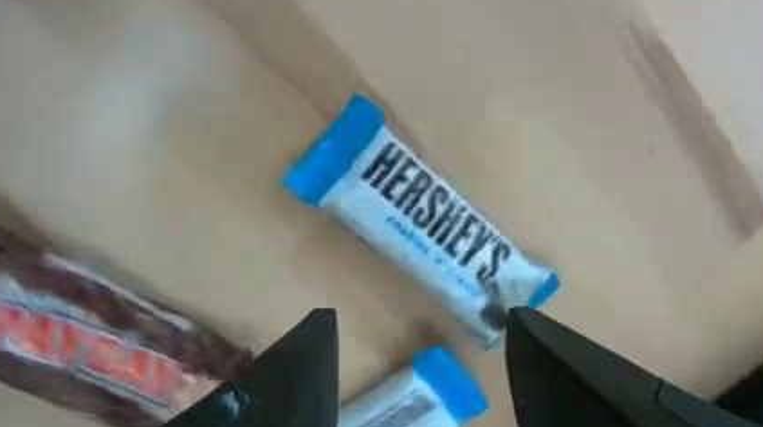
Would the dark brown bar @ (69, 343) be on the right or left hand side of a person looking over the camera's shoulder? Answer: left
Once the picture is given a quarter turn to the right, is the dark brown bar @ (69, 343) positioned lower or higher than the blue-and-white bar @ (388, 426)? Answer: higher
Cropping slivers off the image's lower edge, which object is lost sooner, the dark brown bar @ (69, 343) or the blue-and-white bar @ (388, 426)? Answer: the blue-and-white bar
